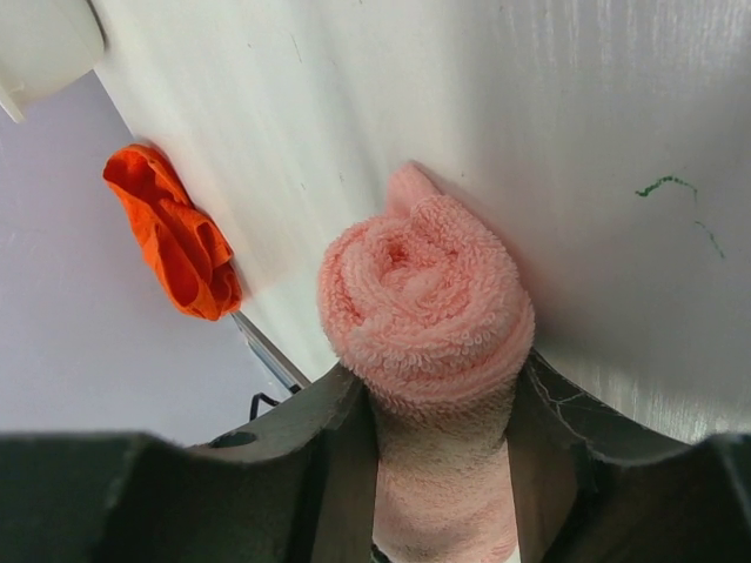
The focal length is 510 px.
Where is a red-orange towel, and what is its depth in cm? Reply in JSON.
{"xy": [180, 240], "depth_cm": 47.5}
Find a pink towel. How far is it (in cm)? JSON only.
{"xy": [422, 299], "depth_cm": 11.6}
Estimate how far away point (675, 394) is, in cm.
10.8
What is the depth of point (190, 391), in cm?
75.5
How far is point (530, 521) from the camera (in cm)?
9.4
